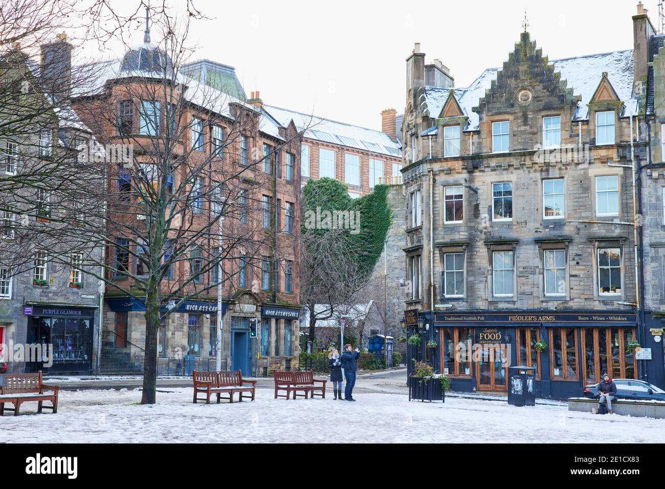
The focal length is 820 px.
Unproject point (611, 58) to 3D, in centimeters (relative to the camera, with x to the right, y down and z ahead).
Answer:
(1330, -888, 3916)

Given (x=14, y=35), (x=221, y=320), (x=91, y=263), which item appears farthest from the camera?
(x=221, y=320)

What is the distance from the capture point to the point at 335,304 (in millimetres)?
54062

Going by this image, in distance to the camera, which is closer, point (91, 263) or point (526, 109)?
point (91, 263)

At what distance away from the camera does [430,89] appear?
135ft

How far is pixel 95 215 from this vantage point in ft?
57.7

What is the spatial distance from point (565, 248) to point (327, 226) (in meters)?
26.8

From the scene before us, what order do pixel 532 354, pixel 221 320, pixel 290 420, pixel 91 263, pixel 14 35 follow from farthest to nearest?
pixel 221 320
pixel 532 354
pixel 91 263
pixel 290 420
pixel 14 35

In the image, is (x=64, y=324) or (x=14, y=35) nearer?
(x=14, y=35)

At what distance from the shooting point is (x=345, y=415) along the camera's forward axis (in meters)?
19.5

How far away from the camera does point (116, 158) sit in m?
26.6

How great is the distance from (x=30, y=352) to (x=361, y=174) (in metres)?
43.9

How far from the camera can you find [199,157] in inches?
1587

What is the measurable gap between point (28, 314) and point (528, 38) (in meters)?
25.5

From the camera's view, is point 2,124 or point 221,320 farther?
point 221,320

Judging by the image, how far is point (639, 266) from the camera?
1335 inches

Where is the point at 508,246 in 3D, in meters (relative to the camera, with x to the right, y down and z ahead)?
(7.74, 0.08, 36.03)

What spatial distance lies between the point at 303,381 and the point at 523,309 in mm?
13118

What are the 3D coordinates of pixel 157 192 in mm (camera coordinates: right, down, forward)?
(-4685, -1389, 21938)

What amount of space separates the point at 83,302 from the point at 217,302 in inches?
279

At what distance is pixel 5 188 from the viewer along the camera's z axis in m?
15.5

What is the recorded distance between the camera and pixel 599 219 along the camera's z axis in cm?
3497
